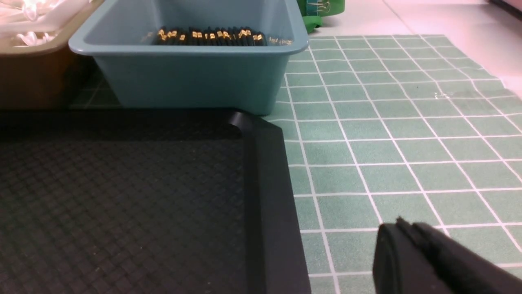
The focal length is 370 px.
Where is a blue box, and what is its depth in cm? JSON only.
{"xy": [195, 81], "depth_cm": 36.5}
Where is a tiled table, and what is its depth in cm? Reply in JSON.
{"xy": [387, 143], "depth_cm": 36.2}
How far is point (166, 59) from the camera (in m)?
0.340
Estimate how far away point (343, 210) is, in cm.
29.2
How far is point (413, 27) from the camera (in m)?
0.604
